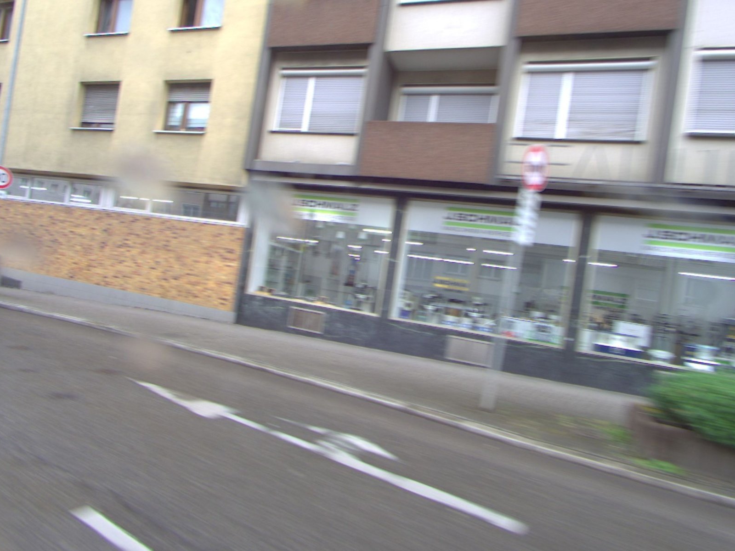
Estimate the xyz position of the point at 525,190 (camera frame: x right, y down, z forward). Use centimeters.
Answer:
(202, -104, 580)

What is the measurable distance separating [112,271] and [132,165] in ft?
9.91

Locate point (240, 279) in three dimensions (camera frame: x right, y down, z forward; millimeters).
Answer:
(-3267, 108, 11742)

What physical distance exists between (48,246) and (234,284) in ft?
23.3

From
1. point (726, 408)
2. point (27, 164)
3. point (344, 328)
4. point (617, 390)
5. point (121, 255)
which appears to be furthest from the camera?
point (27, 164)

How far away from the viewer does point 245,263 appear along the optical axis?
11680mm

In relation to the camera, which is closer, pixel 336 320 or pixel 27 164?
pixel 336 320

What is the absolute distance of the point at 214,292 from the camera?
39.3ft

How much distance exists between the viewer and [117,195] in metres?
13.7

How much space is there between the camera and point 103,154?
43.3 ft

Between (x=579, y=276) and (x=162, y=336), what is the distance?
830 centimetres

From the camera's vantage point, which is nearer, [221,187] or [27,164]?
[221,187]

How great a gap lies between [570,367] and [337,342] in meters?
5.02

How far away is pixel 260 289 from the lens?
12.0 meters

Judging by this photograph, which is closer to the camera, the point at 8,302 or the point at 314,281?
the point at 8,302

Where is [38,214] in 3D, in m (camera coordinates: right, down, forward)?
(-10.46, -1.85, 14.63)

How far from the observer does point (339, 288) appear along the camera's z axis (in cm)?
1521

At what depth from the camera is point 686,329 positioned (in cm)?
1377

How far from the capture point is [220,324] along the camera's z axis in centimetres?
1153

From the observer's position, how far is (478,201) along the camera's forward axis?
9.69m

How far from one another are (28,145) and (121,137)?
12.4ft

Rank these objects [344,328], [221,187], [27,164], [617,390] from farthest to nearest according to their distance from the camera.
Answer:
[27,164]
[221,187]
[344,328]
[617,390]

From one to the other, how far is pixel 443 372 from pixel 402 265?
2.80 m
